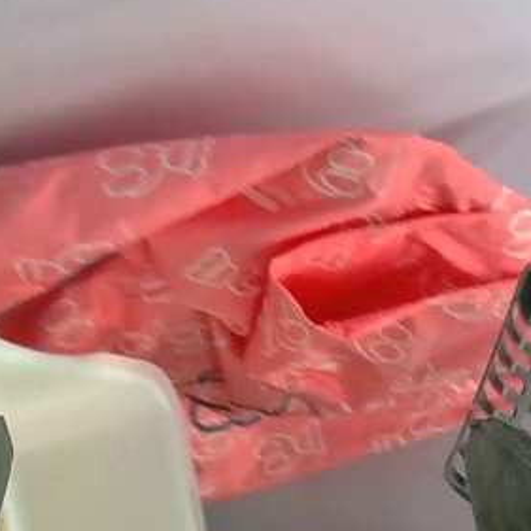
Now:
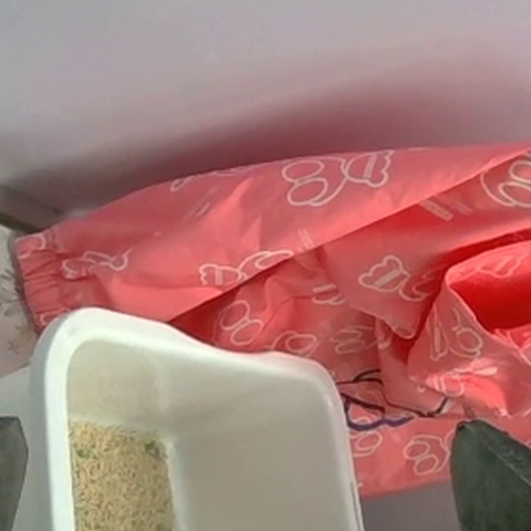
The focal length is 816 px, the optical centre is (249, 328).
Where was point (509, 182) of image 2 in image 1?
[329, 170]
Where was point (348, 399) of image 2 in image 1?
[194, 401]
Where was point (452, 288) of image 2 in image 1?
[279, 280]
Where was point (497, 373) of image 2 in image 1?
[336, 367]
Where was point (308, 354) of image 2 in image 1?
[143, 354]
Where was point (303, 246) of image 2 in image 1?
[123, 238]
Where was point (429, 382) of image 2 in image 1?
[269, 379]
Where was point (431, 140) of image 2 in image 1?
[263, 133]
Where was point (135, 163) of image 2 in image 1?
out of view
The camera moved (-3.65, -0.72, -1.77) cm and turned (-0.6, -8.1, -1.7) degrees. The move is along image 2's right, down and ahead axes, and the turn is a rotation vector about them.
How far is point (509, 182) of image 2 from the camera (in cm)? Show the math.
Same point in image 1: (329, 170)
Lens distortion: small
Corrected for the turn = (329, 170) rotated by (0.6, 8.1, 1.7) degrees = (453, 161)
Disparity in x = 453 - 509 = -56 px
Pixels from centre = 453 - 249 = 204 px
Depth = (focal length × move right - pixels from centre × move ahead) / disparity = (816 × (-3.65) - 204 × (-1.77)) / (-56) = (-2978.4 - (-361.08)) / (-56) = -2617.32 / (-56) = 46.7 cm
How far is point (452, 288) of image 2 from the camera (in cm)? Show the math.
Same point in image 1: (279, 280)
Lens distortion: small
Corrected for the turn = (279, 280) rotated by (0.6, 8.1, 1.7) degrees = (398, 273)
Disparity in x = 398 - 452 = -54 px
Pixels from centre = 398 - 249 = 149 px
Depth = (focal length × move right - pixels from centre × move ahead) / disparity = (816 × (-3.65) - 149 × (-1.77)) / (-54) = (-2978.4 - (-263.73)) / (-54) = -2714.67 / (-54) = 50.3 cm
